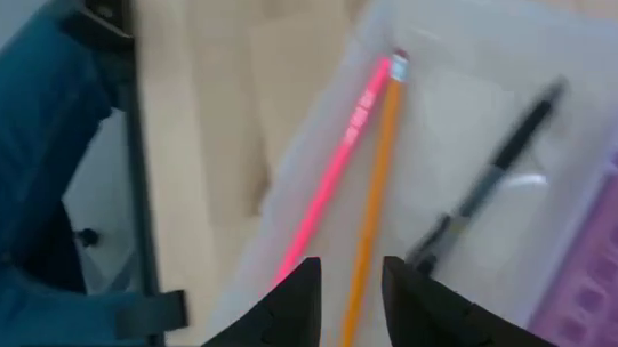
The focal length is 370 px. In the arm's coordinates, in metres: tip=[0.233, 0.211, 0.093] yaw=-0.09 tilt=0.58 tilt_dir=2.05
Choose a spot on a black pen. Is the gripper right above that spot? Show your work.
Black pen: pixel (439, 241)
Going straight down, the gripper lands at: (392, 262)
Offset right in the image ~ 0.025 m
Offset up in the image ~ 0.011 m
Image right, in the arm's axes = (cos(yaw), sin(yaw)) = (cos(-0.09), sin(-0.09)) = (0.996, -0.090)
Image up, in the arm's axes = (-sin(yaw), cos(yaw)) = (0.090, 0.996)
Move = offset right * image right + offset up * image up = 0.025 * (0.996, -0.090) + 0.011 * (0.090, 0.996) = (0.026, 0.009) m
New position = tip + move = (0.233, 0.211) + (0.026, 0.009) = (0.259, 0.220) m
Length of the move = sqrt(0.026**2 + 0.009**2) = 0.028 m
Lined up (within 0.02 m)? 0.028 >= 0.02, so no
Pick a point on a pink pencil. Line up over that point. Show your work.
Pink pencil: pixel (339, 160)
Going straight down, the gripper lands at: (392, 262)
Offset right in the image ~ -0.029 m
Offset up in the image ~ 0.059 m
Image right, in the arm's axes = (cos(yaw), sin(yaw)) = (cos(-0.09), sin(-0.09)) = (0.996, -0.090)
Image up, in the arm's axes = (-sin(yaw), cos(yaw)) = (0.090, 0.996)
Move = offset right * image right + offset up * image up = -0.029 * (0.996, -0.090) + 0.059 * (0.090, 0.996) = (-0.024, 0.061) m
New position = tip + move = (0.233, 0.211) + (-0.024, 0.061) = (0.209, 0.272) m
Length of the move = sqrt((-0.024)**2 + 0.061**2) = 0.066 m
Lined up to begin with (within 0.02 m)? 0.066 >= 0.02, so no
